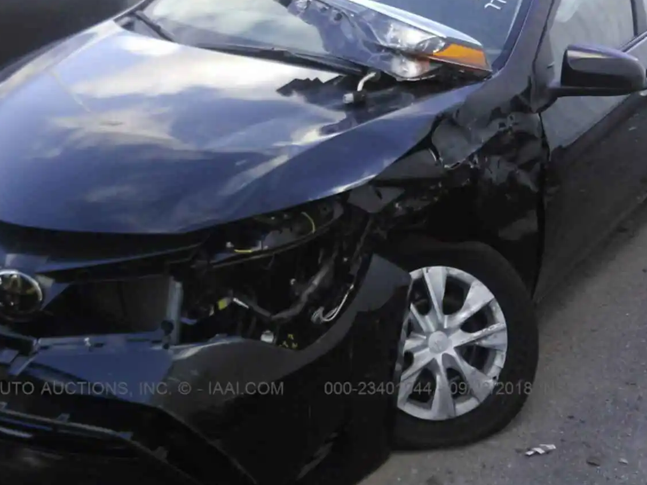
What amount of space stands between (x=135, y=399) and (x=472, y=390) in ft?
4.24

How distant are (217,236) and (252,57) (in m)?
1.10

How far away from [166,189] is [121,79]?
0.80 metres

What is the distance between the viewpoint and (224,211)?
2.43 m

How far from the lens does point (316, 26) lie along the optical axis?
3382 millimetres

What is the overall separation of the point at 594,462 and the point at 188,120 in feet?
5.51

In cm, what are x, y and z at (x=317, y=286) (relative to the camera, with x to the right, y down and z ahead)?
(-2, 11, 251)

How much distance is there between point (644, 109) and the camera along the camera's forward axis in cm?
423

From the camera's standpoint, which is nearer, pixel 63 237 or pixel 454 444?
pixel 63 237

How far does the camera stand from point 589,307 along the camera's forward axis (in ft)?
14.2

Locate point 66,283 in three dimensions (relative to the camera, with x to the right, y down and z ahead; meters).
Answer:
(-0.60, 0.09, 2.35)

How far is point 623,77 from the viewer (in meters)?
3.35

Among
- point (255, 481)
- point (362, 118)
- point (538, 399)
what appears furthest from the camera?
point (538, 399)

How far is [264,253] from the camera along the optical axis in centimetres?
242

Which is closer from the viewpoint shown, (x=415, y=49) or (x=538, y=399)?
(x=415, y=49)

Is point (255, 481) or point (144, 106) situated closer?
point (255, 481)

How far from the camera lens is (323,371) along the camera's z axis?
2.46 m

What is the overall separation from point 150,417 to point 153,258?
37 cm

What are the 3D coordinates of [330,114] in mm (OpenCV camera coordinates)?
(19, -367, 2870)

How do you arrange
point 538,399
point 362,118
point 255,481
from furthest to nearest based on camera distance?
point 538,399, point 362,118, point 255,481

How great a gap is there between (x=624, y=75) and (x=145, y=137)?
1644 mm

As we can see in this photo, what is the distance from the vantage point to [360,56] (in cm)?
317

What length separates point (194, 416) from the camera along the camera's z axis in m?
2.26
